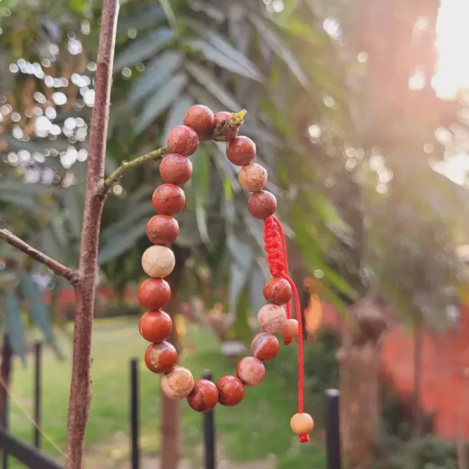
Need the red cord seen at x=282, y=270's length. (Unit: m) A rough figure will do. 0.06 metres.
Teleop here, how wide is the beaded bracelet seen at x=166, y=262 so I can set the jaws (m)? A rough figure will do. 0.04 metres.
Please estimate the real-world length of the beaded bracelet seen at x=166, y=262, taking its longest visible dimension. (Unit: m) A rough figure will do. 0.07 metres.
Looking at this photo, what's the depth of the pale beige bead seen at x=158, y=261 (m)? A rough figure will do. 0.18 metres.
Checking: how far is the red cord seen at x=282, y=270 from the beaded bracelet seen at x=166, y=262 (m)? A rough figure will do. 0.03 metres.
